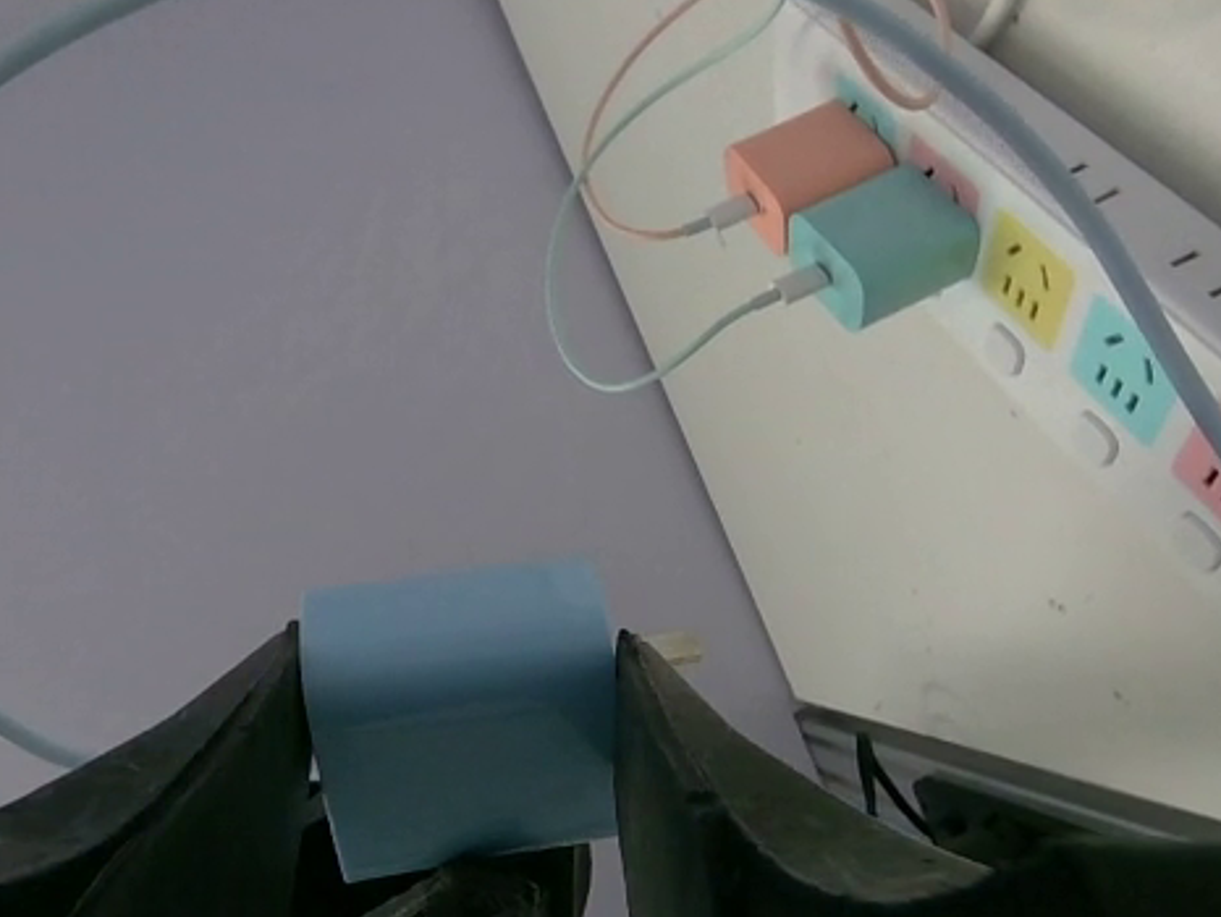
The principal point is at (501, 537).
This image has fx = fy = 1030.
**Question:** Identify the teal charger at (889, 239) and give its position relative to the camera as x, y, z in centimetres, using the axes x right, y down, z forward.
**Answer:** (12.0, -9.2, 31.7)

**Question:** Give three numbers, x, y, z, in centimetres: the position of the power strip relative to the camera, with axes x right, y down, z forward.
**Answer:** (16.1, -6.5, 30.5)

